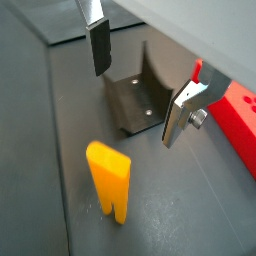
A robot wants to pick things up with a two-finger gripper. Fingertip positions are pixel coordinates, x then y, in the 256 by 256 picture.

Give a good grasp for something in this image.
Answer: [[91, 212], [124, 146]]

